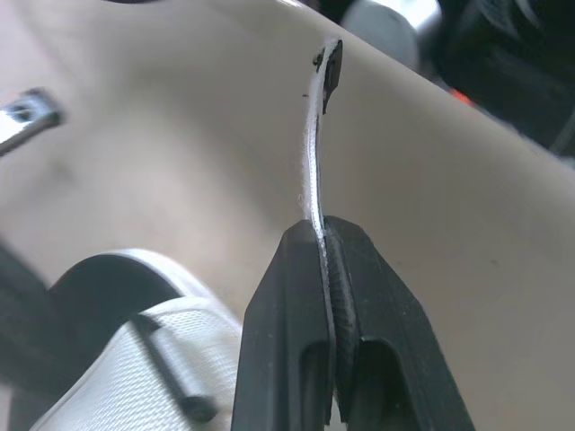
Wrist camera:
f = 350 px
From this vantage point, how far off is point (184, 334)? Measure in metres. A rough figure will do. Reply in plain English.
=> Point (184, 334) sits about 0.11 meters away.
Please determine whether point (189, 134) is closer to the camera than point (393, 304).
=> nope
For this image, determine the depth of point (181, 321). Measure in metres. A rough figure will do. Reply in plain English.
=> Approximately 0.11 meters.
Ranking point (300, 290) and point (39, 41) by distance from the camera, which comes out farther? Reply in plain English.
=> Point (39, 41).
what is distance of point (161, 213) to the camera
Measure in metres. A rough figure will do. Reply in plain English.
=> Approximately 0.17 meters.
